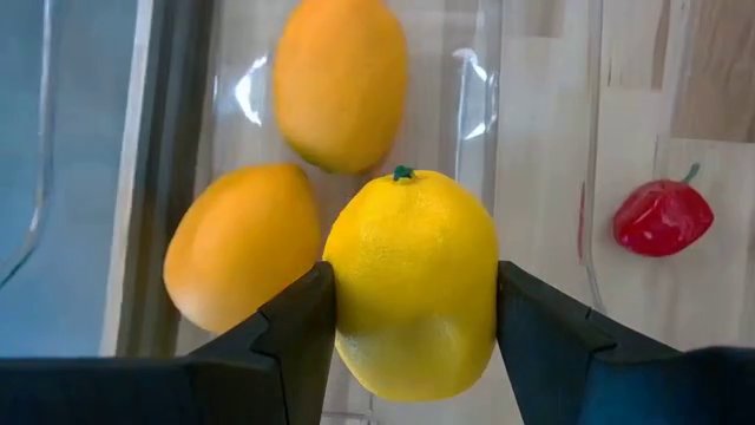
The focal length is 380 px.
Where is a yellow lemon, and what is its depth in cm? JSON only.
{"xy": [409, 246], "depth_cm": 8.7}
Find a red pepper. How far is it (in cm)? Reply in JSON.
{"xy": [664, 214], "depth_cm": 15.1}
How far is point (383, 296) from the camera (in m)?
0.088
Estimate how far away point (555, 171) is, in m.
0.174
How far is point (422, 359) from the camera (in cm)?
8.8
